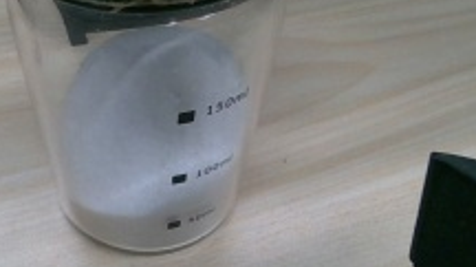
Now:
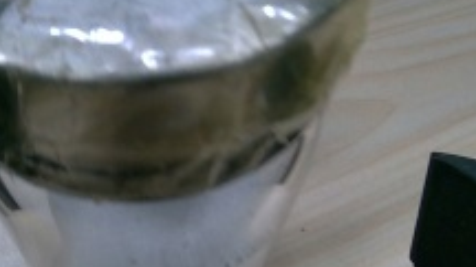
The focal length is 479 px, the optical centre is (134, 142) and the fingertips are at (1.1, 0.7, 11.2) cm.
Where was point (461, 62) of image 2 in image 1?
[434, 36]
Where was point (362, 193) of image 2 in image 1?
[339, 134]
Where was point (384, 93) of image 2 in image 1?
[364, 58]
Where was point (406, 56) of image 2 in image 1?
[384, 29]
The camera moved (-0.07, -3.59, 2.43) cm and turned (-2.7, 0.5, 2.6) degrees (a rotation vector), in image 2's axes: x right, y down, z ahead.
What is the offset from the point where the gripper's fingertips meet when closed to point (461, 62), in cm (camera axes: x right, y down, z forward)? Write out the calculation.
In image 1: (434, 36)
Lens distortion: small
With the camera's turn undone = (434, 36) rotated by (2.7, -0.5, -2.6) degrees = (426, -1)
Shift in y = -1 − 62 = -63 px
Pixels from centre = -1 − 142 = -143 px
Depth = (focal length × move down − pixels from centre × move ahead) ÷ shift = (479 × (-3.59) − (-143) × 2.43) ÷ (-63) = (-1719.61 − (-347.49)) ÷ (-63) = -1372.12 ÷ (-63) = 21.8 cm
Right of the camera ≈ 15.1 cm
Down from the camera ≈ -3.7 cm
From the fingertips = (right, down, depth) − fingertips = (15.1, -3.7, 21.8) − (1.1, 0.7, 11.2) = (14.0, -4.4, 10.6) cm
If I closed now, would that point be between the fingertips? no
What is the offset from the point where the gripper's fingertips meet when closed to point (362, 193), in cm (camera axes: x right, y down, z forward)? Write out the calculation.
In image 1: (339, 134)
Lens distortion: small
With the camera's turn undone = (339, 134) rotated by (2.7, -0.5, -2.6) degrees = (333, 102)
Shift in y = 102 − 193 = -91 px
Pixels from centre = 102 − 142 = -40 px
Depth = (focal length × move down − pixels from centre × move ahead) ÷ shift = (479 × (-3.59) − (-40) × 2.43) ÷ (-91) = (-1719.61 − (-97.2)) ÷ (-91) = -1622.41 ÷ (-91) = 17.8 cm
Right of the camera = (x − centre x) × depth ÷ focal length = (362 − 134) × 17.8 ÷ 479 = 8.5 cm
Down from the camera = (y − centre y) × depth ÷ focal length = (193 − 142) × 17.8 ÷ 479 = 1.9 cm
From the fingertips = (right, down, depth) − fingertips = (8.5, 1.9, 17.8) − (1.1, 0.7, 11.2) = (7.4, 1.2, 6.6) cm
If I closed now, would that point be between the fingertips? no
